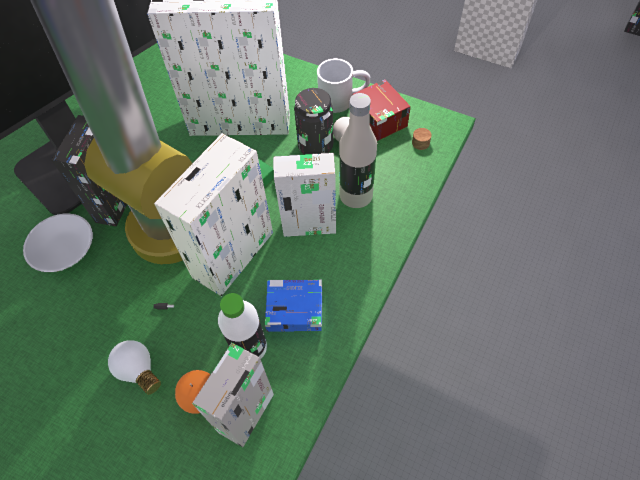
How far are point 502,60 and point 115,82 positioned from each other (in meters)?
2.159

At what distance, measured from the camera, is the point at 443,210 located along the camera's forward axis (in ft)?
6.767

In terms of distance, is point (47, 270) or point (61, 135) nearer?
point (47, 270)

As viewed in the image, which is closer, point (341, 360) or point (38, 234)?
point (341, 360)

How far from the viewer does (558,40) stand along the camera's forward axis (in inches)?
99.50

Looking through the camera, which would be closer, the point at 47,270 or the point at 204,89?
the point at 47,270

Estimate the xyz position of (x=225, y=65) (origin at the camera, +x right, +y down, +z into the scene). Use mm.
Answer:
(-159, -294, 921)

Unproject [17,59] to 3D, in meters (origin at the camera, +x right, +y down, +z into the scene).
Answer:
(-0.460, -0.275, 0.832)

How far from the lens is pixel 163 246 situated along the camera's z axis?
903mm

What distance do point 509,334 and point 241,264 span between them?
120.7 cm

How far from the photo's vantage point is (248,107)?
100.4 cm

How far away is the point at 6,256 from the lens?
3.096 feet

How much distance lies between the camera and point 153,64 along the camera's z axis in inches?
46.57

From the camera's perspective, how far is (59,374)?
832 mm

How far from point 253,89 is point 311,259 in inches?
12.58

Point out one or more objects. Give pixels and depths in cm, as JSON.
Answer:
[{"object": "bottle", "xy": [357, 155], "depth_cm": 85.1}, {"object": "cylinder", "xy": [421, 138], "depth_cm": 101.8}]

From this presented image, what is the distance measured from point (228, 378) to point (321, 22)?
2341 mm

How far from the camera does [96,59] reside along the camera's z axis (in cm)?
60.8
